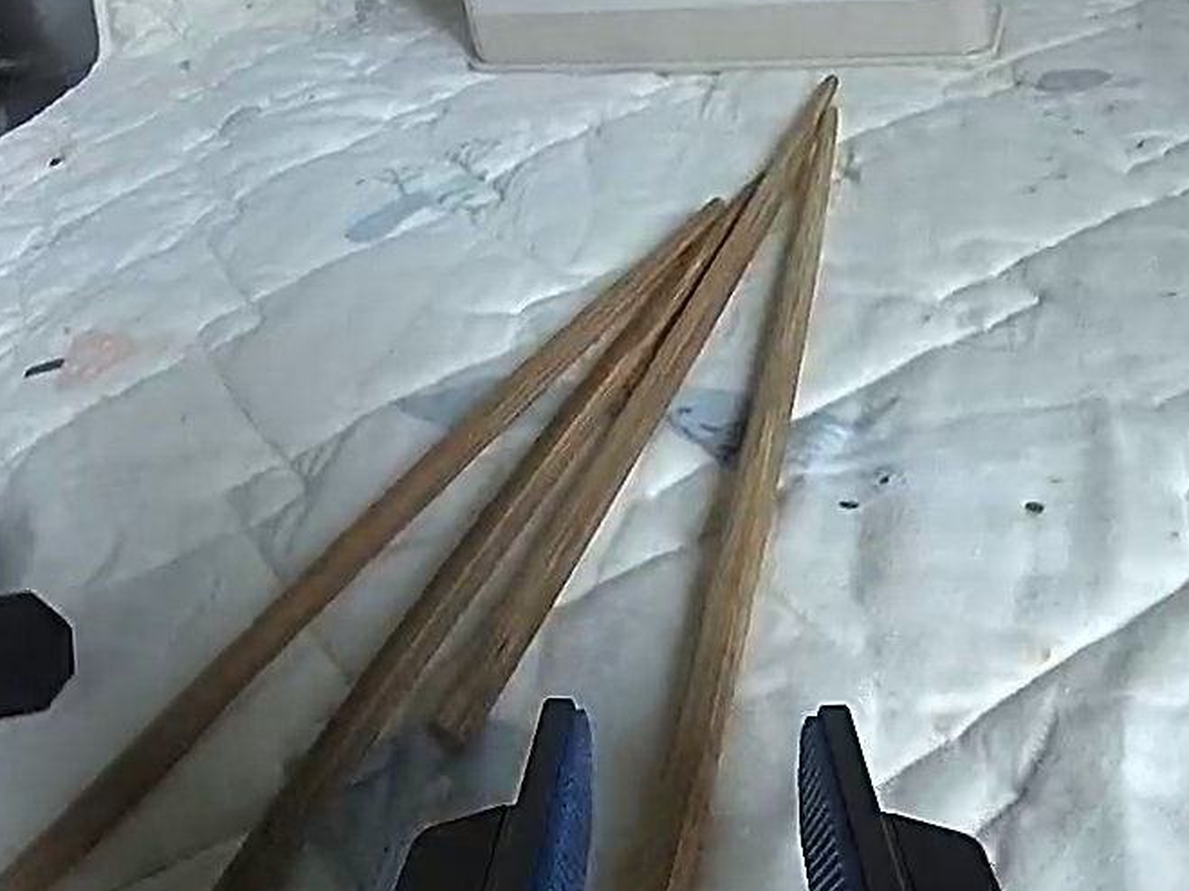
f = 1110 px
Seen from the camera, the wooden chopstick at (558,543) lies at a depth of 19.2 centimetres.
